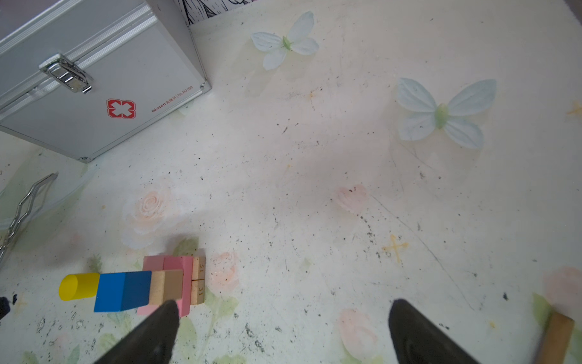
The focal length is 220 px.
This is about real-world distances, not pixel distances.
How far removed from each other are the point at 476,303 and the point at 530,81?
0.236 metres

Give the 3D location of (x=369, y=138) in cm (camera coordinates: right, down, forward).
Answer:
(9.6, -4.9, 27.0)

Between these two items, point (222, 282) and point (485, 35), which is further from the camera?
point (485, 35)

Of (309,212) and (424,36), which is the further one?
(424,36)

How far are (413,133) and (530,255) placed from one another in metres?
0.151

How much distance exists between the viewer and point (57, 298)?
0.967ft

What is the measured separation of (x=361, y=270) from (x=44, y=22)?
0.394 metres

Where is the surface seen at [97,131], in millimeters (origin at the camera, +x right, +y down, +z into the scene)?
(-295, -72, 322)

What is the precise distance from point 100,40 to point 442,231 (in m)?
0.415

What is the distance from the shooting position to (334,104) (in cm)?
29.4

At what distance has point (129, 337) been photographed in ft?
0.228

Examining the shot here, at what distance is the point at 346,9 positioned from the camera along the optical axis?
13.39 inches

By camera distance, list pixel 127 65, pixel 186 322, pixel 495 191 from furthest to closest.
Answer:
1. pixel 127 65
2. pixel 186 322
3. pixel 495 191

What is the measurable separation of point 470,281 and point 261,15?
1.477ft

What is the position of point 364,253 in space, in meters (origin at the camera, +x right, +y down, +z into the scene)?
(0.079, 0.073, 0.232)

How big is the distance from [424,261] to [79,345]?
43.4cm

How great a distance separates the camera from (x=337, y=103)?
294mm

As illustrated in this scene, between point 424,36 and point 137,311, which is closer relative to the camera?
point 137,311

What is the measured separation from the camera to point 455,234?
0.221 m

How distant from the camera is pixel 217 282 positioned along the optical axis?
10.03 inches

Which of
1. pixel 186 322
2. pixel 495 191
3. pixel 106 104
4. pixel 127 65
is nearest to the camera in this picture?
pixel 495 191

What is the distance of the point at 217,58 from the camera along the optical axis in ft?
1.206

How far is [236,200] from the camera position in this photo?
11.10 inches
